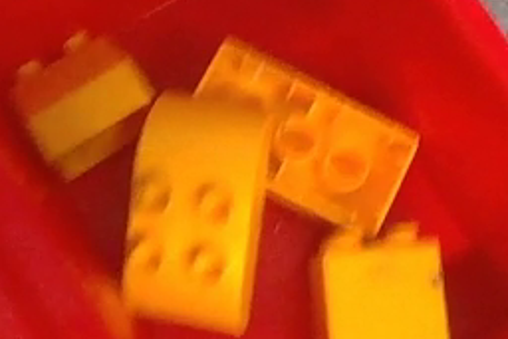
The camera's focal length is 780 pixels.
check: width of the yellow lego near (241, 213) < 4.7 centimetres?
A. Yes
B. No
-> A. Yes
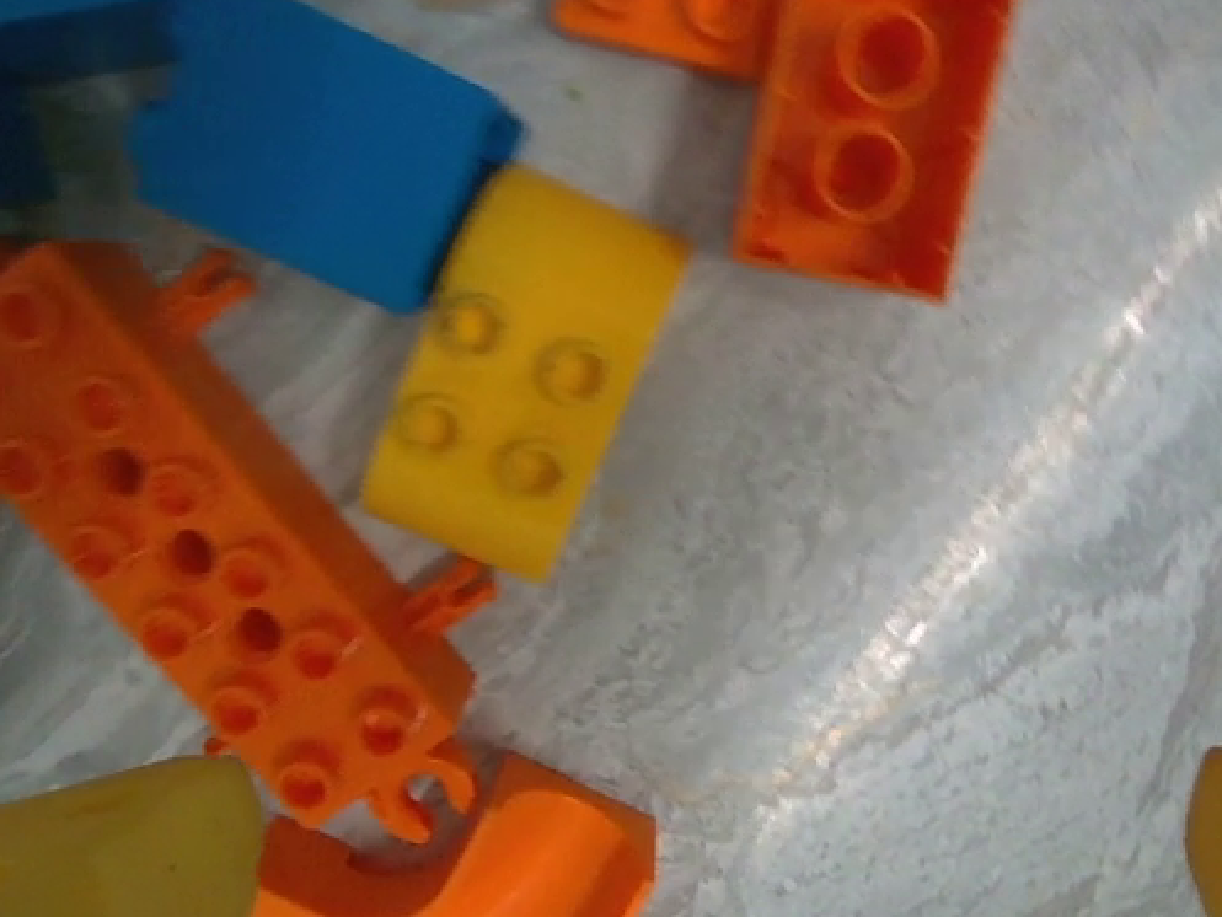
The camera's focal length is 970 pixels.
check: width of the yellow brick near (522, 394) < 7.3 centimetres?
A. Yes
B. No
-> A. Yes
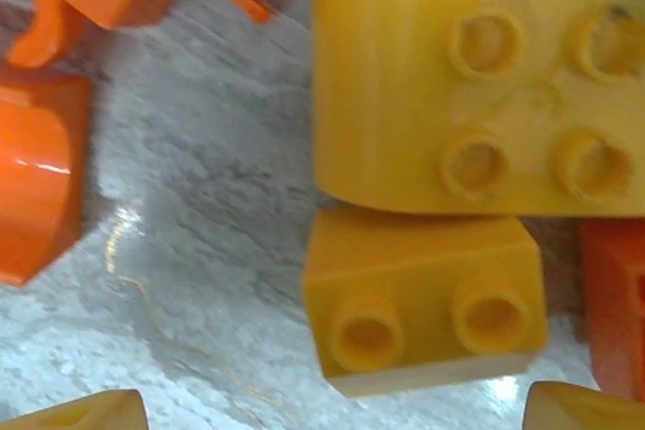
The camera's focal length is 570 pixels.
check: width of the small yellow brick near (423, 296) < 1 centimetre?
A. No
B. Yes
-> A. No
